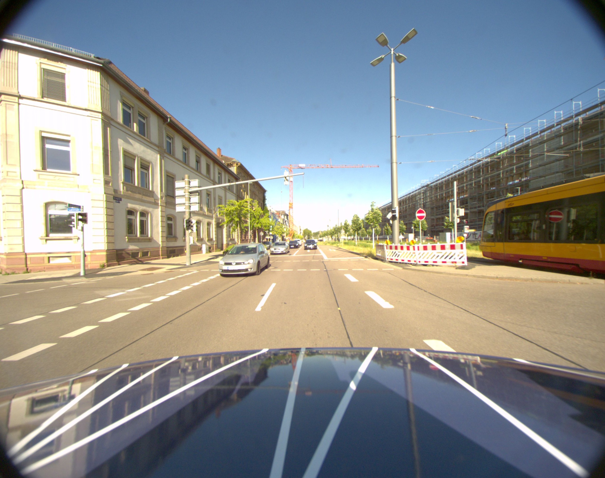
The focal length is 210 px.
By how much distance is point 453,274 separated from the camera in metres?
8.91

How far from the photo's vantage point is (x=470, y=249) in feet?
41.3

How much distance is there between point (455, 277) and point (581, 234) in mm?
4003

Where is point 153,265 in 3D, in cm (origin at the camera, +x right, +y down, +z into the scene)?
(-1026, 167, 1457)

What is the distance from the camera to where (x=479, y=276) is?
771 cm

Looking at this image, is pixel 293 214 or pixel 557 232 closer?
pixel 557 232

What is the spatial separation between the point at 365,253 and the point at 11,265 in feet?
70.9

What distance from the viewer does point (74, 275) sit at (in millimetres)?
11122

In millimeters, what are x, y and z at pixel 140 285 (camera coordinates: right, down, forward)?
(-6646, 1803, 8665)

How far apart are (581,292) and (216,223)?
1161 inches

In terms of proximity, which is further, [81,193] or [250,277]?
[81,193]

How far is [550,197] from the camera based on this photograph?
792 cm

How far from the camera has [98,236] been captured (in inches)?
495

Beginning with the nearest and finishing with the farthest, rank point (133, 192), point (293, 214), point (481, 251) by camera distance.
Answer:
point (481, 251)
point (133, 192)
point (293, 214)

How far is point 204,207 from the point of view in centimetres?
2508

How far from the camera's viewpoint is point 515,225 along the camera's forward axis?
9.33 m

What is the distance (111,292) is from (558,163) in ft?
199

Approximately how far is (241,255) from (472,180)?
6621 cm

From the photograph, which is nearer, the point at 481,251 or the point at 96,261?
the point at 481,251

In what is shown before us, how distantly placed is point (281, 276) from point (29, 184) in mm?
14422

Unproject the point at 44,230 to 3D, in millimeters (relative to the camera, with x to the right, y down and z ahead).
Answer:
(-14167, -612, 11636)

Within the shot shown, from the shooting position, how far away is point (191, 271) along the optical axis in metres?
12.4

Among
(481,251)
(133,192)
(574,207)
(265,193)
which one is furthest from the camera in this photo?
(265,193)
